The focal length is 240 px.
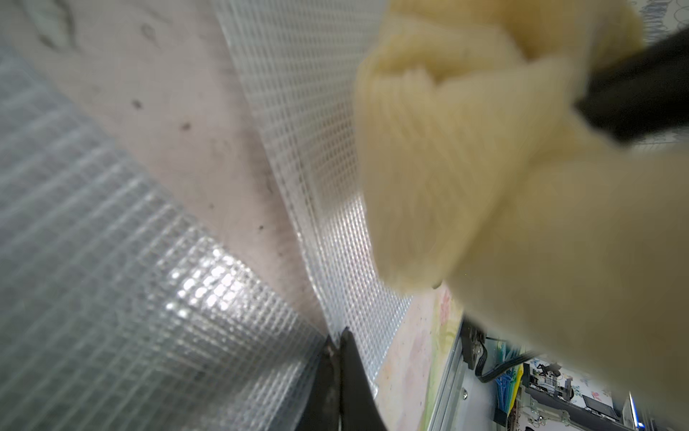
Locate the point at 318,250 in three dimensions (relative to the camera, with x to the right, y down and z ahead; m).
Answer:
(-0.007, 0.013, 0.082)

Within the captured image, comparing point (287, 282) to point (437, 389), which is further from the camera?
point (437, 389)

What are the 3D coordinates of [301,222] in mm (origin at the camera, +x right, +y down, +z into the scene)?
(-12, 4, 75)

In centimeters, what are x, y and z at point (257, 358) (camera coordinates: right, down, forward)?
(-2.3, 3.8, 6.6)

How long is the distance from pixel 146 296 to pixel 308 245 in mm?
42

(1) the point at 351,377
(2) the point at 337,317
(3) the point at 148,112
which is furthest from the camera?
(2) the point at 337,317

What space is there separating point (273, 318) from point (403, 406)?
5.40 inches

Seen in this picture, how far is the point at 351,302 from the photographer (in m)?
0.100

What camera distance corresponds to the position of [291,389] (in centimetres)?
7.8

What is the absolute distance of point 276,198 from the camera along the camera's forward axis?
0.067 m

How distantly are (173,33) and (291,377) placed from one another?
0.293ft

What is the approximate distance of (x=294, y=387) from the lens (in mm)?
79

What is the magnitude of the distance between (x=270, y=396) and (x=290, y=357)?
0.035 feet

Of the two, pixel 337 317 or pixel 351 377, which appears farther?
pixel 337 317

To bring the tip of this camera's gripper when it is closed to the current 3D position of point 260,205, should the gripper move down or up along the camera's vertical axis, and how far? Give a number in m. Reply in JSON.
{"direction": "up", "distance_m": 0.052}

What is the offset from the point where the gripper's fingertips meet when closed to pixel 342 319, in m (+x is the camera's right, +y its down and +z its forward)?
(0.001, -0.010, 0.000)

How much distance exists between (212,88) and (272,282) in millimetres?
47

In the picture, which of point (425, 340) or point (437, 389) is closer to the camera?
point (425, 340)

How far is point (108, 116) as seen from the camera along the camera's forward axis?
0.042m

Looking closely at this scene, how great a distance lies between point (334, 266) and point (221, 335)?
4.2 centimetres

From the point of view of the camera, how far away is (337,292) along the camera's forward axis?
9.1cm

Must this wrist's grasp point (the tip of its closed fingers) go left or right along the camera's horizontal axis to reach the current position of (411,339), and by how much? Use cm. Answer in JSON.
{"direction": "right", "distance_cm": 4.6}

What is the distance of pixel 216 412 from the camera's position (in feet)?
0.193

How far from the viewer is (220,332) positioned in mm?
57

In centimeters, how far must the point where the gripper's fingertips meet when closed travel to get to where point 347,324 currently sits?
0.8

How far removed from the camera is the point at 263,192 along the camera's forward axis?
64 millimetres

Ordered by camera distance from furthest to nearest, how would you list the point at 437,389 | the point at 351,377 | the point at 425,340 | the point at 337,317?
the point at 437,389, the point at 425,340, the point at 337,317, the point at 351,377
